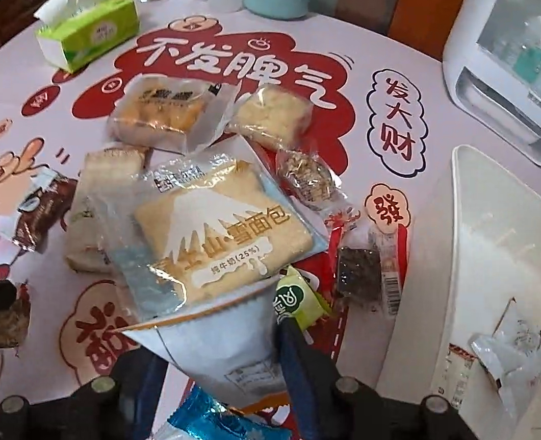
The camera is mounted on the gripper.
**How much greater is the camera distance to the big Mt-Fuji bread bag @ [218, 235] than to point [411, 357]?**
My estimate is 4.6 centimetres.

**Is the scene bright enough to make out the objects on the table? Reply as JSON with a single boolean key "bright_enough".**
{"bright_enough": true}

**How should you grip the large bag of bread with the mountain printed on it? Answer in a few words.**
Gently, to avoid crushing it

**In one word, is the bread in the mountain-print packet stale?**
Unknown; the photo can't show how fresh it is.

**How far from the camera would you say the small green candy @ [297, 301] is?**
That's 21.0 centimetres.

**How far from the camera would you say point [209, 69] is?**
The camera is 35.6 centimetres from point [209, 69].

